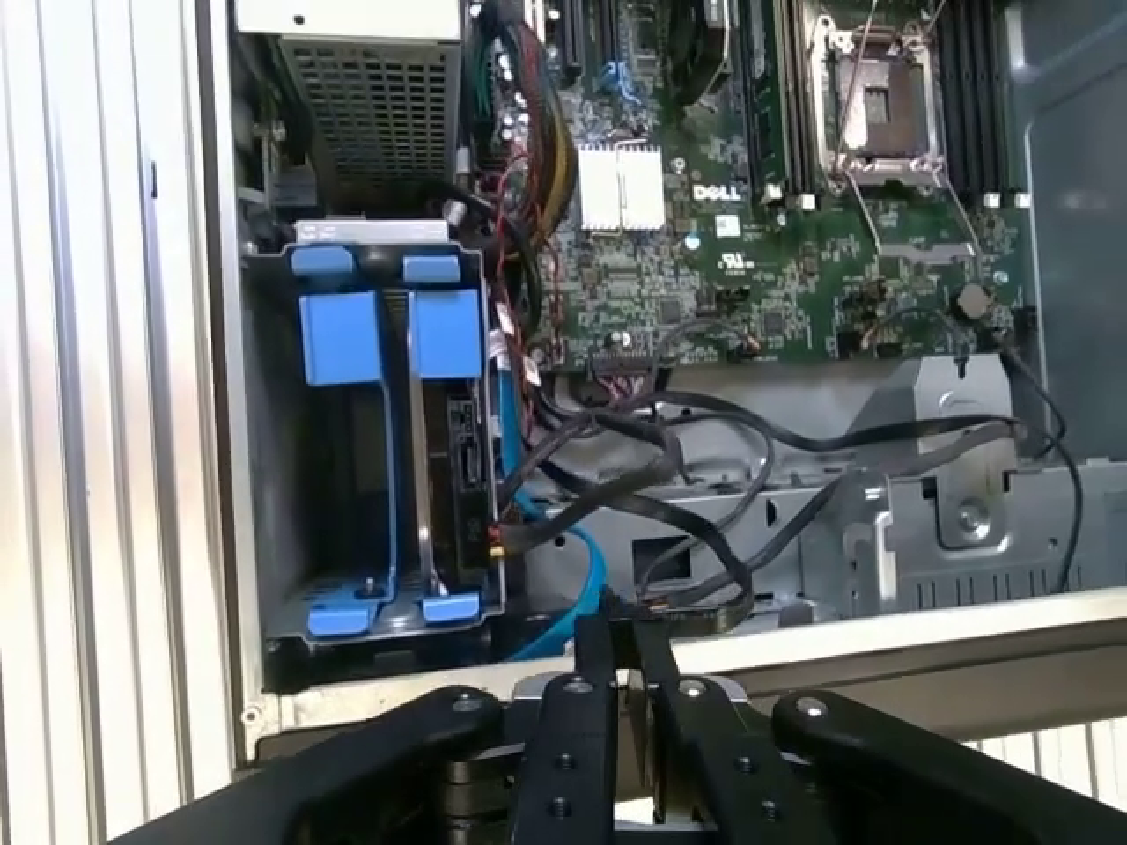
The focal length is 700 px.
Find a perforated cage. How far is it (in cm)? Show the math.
Position in the image: (381, 101)
Endpoints: (310, 112), (456, 117)
Apparent span = √((456 − 310)² + (117 − 112)²) = 146 px
Actual span ≈ 5.0 cm
Distance from the camera = focal length × actual span ÷ apparent span = 700 × 5.0 ÷ 146 = 24.0 cm
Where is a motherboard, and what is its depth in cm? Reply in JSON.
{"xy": [710, 219], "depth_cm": 37.2}
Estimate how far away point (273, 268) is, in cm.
20.4
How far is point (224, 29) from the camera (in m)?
0.188
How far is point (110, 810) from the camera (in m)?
0.318
